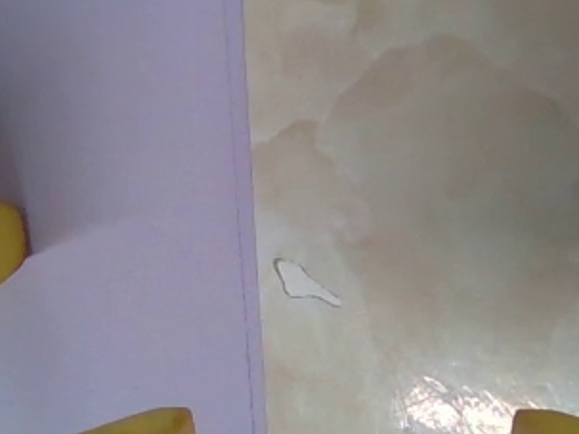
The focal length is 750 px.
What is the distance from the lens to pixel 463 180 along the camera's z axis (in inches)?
4.61

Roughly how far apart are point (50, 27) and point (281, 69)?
8.0 cm

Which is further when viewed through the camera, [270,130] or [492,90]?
[270,130]

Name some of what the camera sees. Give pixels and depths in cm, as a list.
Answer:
- small white chip [306,283]: 14.4 cm

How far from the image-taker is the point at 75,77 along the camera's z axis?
0.186 m

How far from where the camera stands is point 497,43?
4.29 inches

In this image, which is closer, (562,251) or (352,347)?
(562,251)

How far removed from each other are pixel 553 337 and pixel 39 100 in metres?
0.144

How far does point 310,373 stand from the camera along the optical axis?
14.7cm

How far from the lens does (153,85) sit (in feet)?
0.543

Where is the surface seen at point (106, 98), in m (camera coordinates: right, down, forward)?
(-0.043, -0.028, 0.178)

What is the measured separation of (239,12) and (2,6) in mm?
92

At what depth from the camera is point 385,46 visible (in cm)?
12.3

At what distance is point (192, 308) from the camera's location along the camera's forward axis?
0.555ft

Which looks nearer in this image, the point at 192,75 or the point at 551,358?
the point at 551,358

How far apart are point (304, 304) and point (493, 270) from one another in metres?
0.042

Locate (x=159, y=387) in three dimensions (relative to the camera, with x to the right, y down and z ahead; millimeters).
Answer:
(-30, 40, 182)

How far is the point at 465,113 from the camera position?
0.115m
